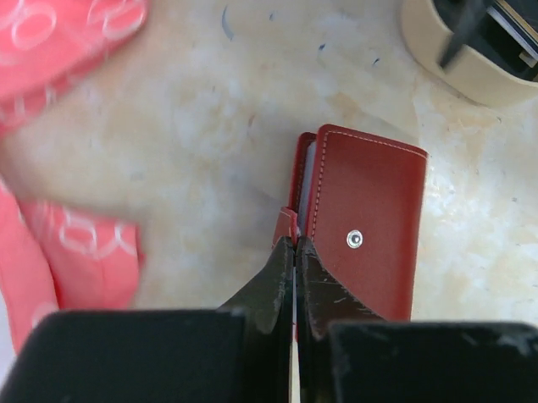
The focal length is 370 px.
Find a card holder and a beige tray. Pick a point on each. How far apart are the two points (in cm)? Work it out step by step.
Card holder: at (365, 186), depth ≈ 17.7 cm
Beige tray: at (475, 76), depth ≈ 19.5 cm
Gap in the image plane ≈ 8.7 cm
Depth gap = 19.5 − 17.7 = 1.8 cm
Total distance = √(gap in the image plane² + depth gap²) = √(8.7² + 1.8²) = 8.9 cm
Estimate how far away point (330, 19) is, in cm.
22.2
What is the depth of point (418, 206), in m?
0.186
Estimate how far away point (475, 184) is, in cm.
22.3
